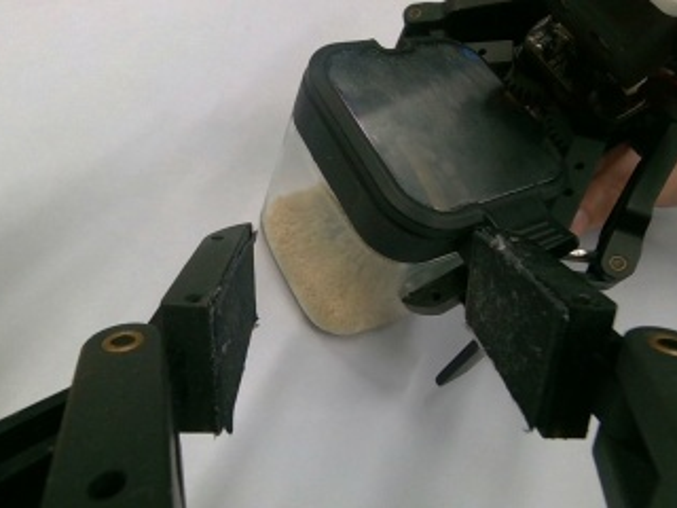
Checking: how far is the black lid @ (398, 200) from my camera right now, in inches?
4.9 inches

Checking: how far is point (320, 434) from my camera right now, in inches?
6.7 inches

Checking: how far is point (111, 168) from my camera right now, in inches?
7.9 inches

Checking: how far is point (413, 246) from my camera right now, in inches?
4.9 inches

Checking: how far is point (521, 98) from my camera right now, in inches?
6.7 inches

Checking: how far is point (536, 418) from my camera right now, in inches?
3.1 inches

